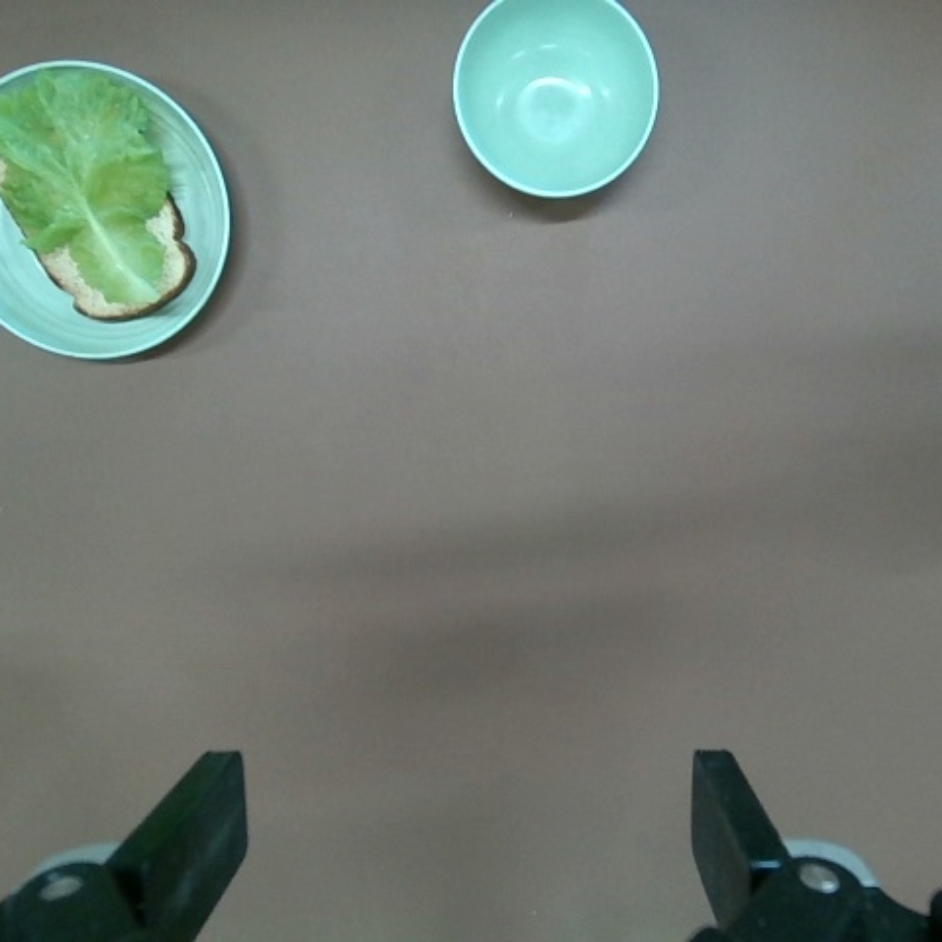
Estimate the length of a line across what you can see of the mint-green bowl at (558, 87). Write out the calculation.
Actual size ≈ 13.6 cm
Edge pixels: (454, 99), (658, 99)
Size in pixels = 658 - 454 = 204 px
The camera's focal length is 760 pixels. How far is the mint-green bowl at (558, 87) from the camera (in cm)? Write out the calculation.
Depth = focal length * actual size / size in pixels = 760 * 13.6 / 204 = 50.7 cm
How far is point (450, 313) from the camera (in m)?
0.568
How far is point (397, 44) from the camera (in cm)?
53.9
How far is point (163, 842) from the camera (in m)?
0.117
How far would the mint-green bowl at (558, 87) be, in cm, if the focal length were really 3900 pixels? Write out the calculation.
Depth = focal length * actual size / size in pixels = 3900 * 13.6 / 204 = 260.0 cm
